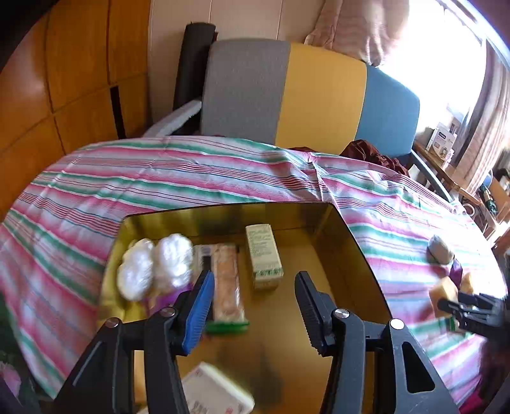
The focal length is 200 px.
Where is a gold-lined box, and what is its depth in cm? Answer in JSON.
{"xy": [319, 242], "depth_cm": 26.8}
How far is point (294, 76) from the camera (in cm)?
67.8
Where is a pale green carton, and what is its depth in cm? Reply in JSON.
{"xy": [265, 255], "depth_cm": 21.2}
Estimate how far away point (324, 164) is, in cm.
47.4
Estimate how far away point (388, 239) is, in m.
0.290
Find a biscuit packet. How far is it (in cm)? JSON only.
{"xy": [226, 283], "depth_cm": 19.7}
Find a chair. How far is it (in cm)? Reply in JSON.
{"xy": [287, 92], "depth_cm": 72.5}
